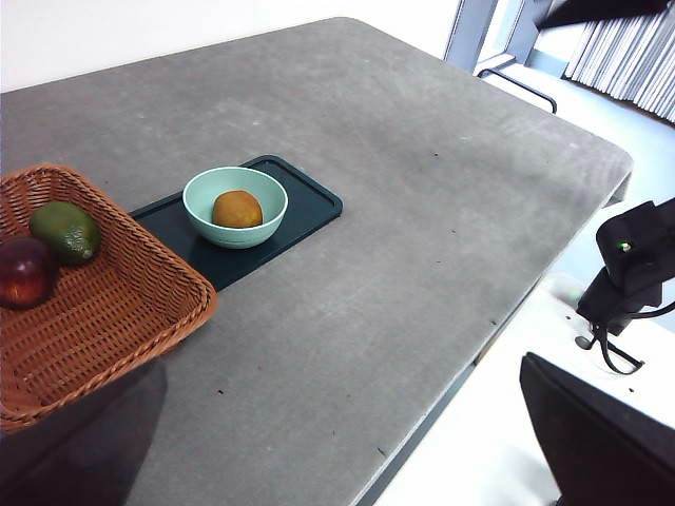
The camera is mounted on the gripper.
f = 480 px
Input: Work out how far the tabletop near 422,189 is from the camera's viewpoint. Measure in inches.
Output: 29.4 in.
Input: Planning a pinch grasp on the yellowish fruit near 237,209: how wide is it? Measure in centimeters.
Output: 5.6 cm.
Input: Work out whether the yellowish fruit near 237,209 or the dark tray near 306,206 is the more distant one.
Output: The dark tray.
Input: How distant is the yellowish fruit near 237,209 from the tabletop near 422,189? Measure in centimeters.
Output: 31.0 cm.
